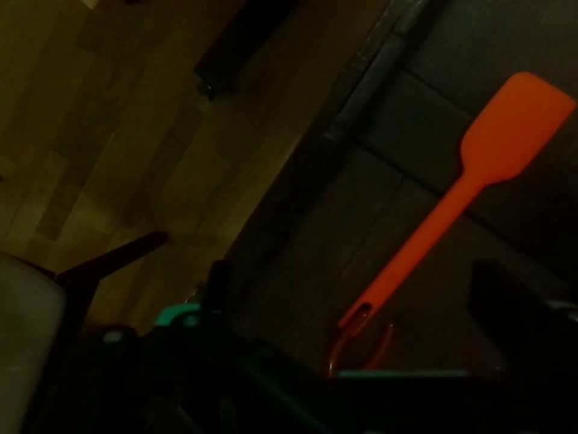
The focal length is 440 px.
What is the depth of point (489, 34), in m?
0.356
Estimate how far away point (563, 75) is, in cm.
35.8
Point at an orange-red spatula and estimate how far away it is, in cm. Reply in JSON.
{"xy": [457, 202], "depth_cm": 37.4}
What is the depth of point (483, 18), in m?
0.354
